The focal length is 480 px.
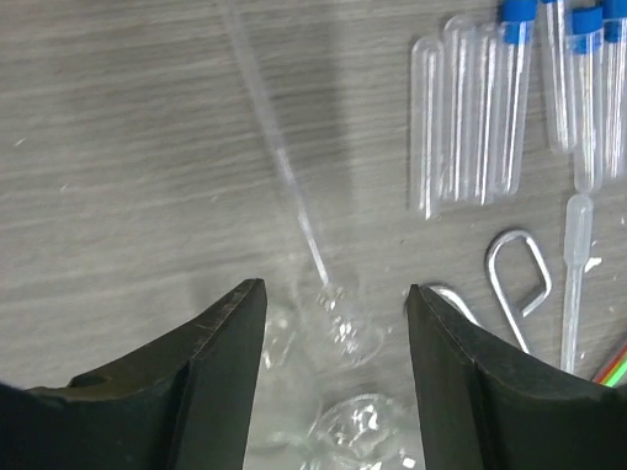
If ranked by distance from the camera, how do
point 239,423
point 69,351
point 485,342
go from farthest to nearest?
point 69,351, point 239,423, point 485,342

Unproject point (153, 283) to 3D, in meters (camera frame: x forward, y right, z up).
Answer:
(0.219, -0.071, -0.022)

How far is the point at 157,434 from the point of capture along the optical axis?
64 mm

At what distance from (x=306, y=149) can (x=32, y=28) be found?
0.107 meters

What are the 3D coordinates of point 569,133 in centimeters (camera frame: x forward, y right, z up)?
(21.8, 11.9, 4.7)

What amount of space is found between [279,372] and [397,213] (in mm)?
102

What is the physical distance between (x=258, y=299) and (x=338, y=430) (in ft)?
0.539

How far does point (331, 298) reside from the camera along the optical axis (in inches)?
9.30

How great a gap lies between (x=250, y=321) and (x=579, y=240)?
0.626 ft

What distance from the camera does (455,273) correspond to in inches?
9.52

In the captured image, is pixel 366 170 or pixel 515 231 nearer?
pixel 366 170

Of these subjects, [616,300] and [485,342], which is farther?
[616,300]

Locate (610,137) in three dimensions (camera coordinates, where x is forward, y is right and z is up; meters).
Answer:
(0.220, 0.141, 0.046)

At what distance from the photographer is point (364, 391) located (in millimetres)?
263

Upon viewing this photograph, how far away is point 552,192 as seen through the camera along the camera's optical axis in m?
0.232

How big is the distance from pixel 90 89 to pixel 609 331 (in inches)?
11.64

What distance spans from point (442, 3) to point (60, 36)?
0.473 ft

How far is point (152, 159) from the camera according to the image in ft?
0.650

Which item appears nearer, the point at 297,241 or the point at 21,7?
the point at 21,7

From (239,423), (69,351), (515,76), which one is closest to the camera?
(239,423)

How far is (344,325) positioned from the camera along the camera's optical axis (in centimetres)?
24.3

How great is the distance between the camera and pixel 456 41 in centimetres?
19.6

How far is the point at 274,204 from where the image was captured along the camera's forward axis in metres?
0.213
